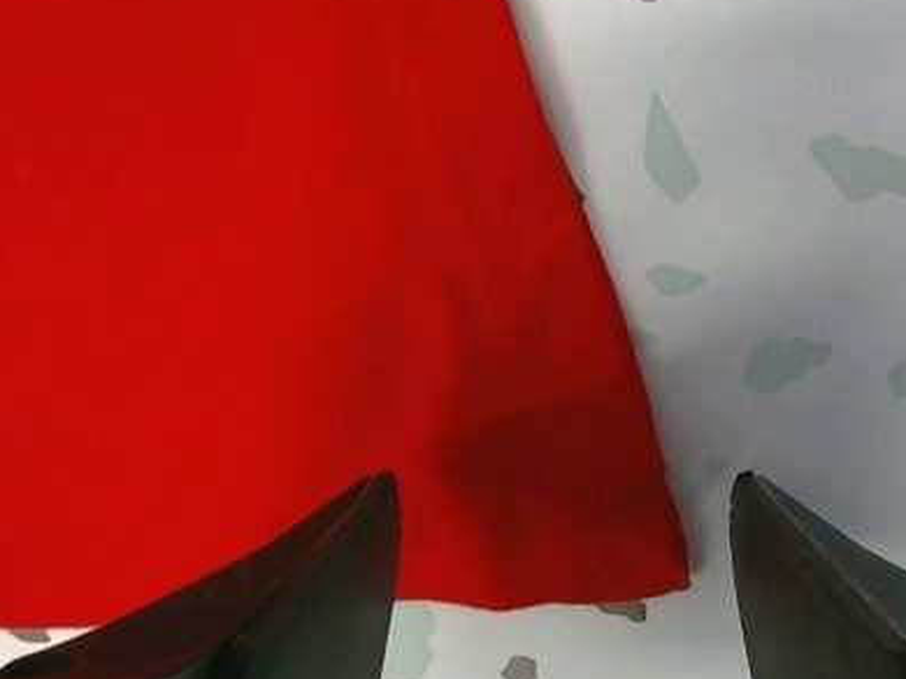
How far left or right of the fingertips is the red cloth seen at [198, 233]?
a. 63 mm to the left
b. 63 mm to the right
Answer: a
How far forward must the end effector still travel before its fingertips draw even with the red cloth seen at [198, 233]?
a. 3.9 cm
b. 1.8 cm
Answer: a
